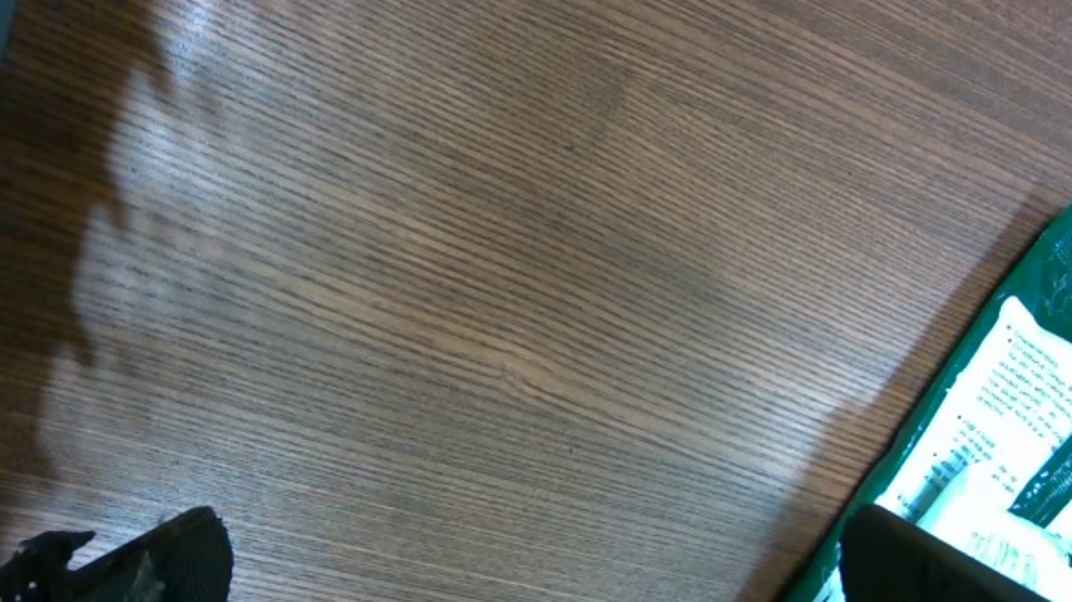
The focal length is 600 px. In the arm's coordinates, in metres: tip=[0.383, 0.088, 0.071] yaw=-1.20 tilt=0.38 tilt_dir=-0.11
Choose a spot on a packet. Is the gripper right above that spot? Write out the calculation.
Packet: pixel (1025, 380)
Going straight down, the gripper lands at: (484, 410)
Offset right in the image ≈ 0.182 m
Offset up in the image ≈ 0.005 m
Image right, in the arm's axes = (cos(yaw), sin(yaw)) = (cos(-1.20), sin(-1.20)) = (0.362, -0.932)
Image up, in the arm's axes = (-sin(yaw), cos(yaw)) = (0.932, 0.362)
Move = offset right · image right + offset up · image up = 0.182 · (0.362, -0.932) + 0.005 · (0.932, 0.362) = (0.071, -0.168) m
Target = tip + move = (0.383, 0.088) + (0.071, -0.168) = (0.454, -0.080) m
Length of the move = √(0.071² + (-0.168)²) = 0.182 m
Lined up (within 0.02 m)? 0.182 ≥ 0.02, so no
